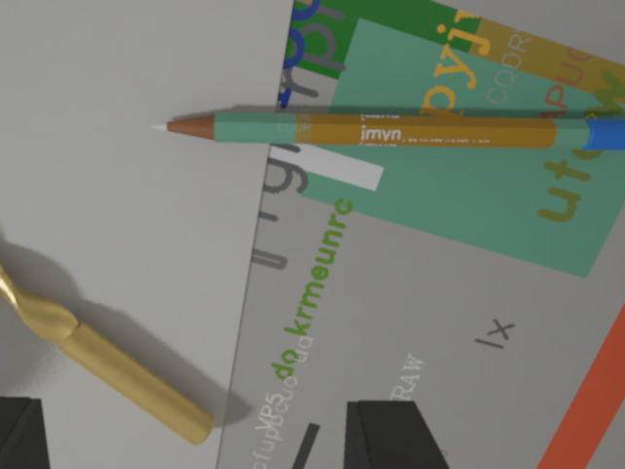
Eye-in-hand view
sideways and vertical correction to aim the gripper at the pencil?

right 5.2 cm, then up 2.3 cm

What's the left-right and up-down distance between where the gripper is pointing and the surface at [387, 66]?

right 4.6 cm, then up 4.1 cm

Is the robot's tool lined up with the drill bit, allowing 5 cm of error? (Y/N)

N

